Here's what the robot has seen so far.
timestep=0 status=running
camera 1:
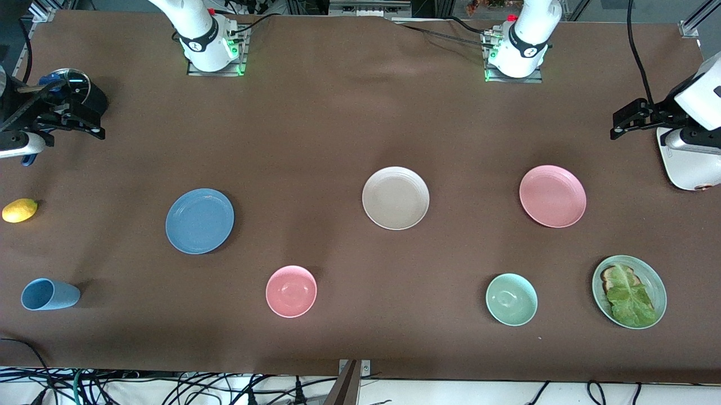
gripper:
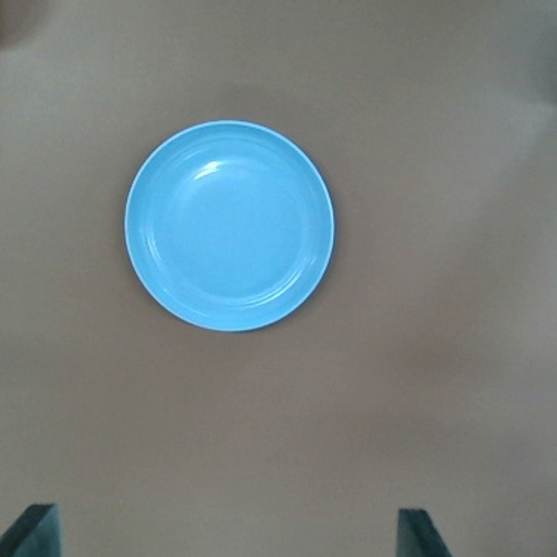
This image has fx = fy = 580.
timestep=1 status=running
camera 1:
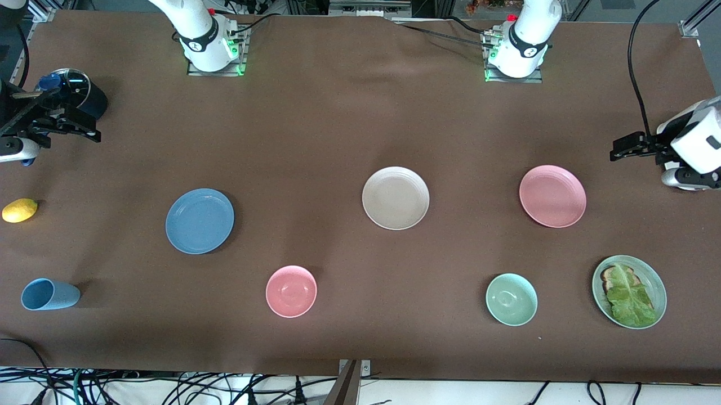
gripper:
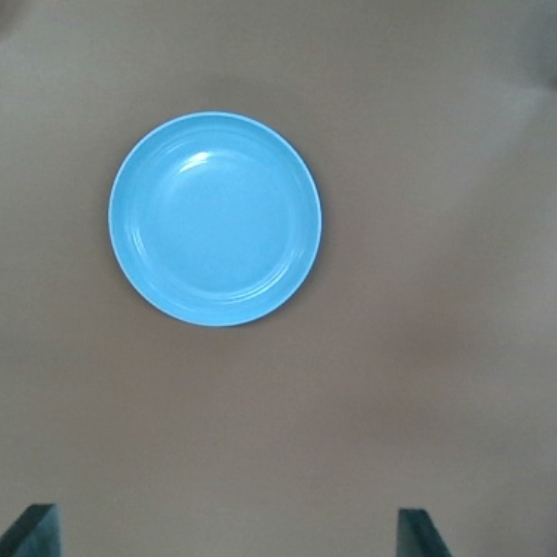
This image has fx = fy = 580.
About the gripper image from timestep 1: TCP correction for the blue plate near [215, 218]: left by 3.9 centimetres / up by 10.5 centimetres
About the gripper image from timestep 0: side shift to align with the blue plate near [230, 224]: left by 2.6 centimetres
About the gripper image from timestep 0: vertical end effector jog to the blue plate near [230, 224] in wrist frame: up by 10.0 centimetres
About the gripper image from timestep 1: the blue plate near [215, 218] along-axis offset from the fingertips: 40.2 centimetres
